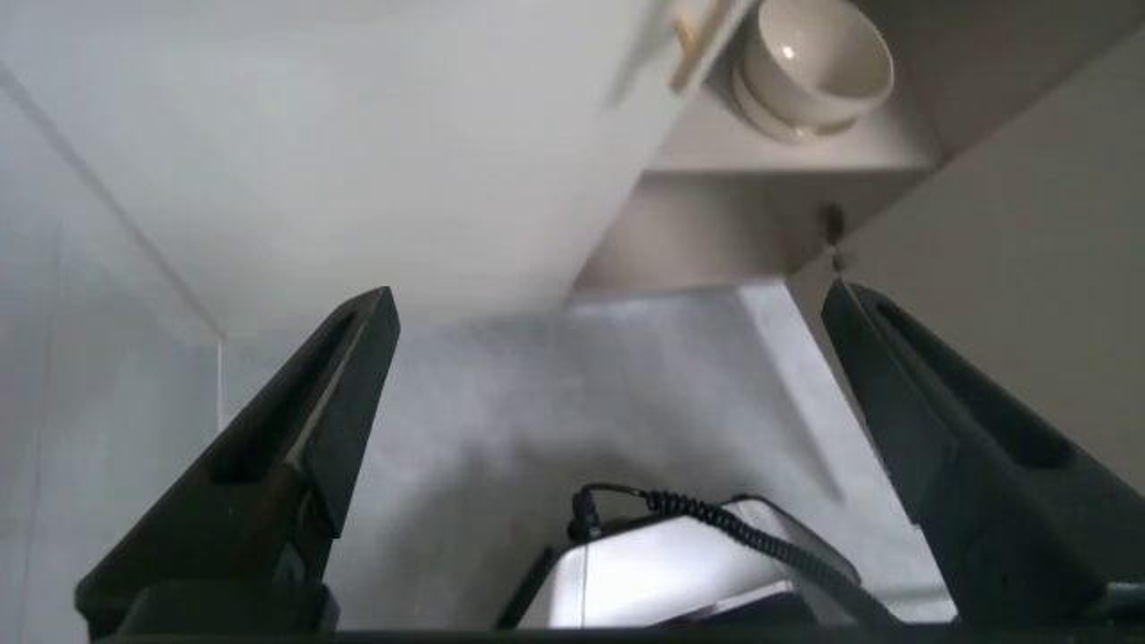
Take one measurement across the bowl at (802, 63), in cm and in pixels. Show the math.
True size ≈ 14.4 cm
Endpoints: (743, 63), (891, 63)
Size in pixels = 891 - 743 = 148 px
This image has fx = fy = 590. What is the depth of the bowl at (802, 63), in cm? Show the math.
Distance = focal length × true size / size in pixels = 590 × 14.4 / 148 = 57.4 cm
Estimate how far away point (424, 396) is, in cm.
79.7
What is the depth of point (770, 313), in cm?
99.1
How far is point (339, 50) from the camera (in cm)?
30.2
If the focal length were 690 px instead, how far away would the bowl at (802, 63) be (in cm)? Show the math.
Distance = focal length × true size / size in pixels = 690 × 14.4 / 148 = 67.1 cm
